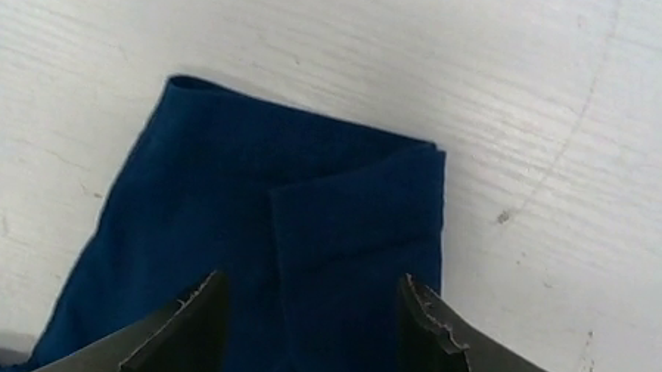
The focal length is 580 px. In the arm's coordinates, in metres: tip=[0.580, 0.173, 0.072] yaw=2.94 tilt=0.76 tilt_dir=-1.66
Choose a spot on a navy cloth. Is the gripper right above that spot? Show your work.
Navy cloth: at (316, 210)
Spot straight below the gripper: (325, 262)
Offset right in the picture: about -0.003 m
Offset up in the picture: about 0.016 m
Picture right, in the arm's axes = (cos(yaw), sin(yaw)) = (cos(2.94), sin(2.94)) = (-0.980, 0.200)
Picture up, in the arm's axes = (-sin(yaw), cos(yaw)) = (-0.200, -0.980)
Move = offset right * picture right + offset up * picture up = -0.003 * (-0.980, 0.200) + 0.016 * (-0.200, -0.980) = (0.000, -0.016) m
Target = tip + move = (0.580, 0.173) + (0.000, -0.016) = (0.580, 0.157) m
Length of the move = sqrt(0.000^2 + (-0.016)^2) = 0.016 m
Lined up (within 0.02 m)? 0.016 < 0.02, so yes
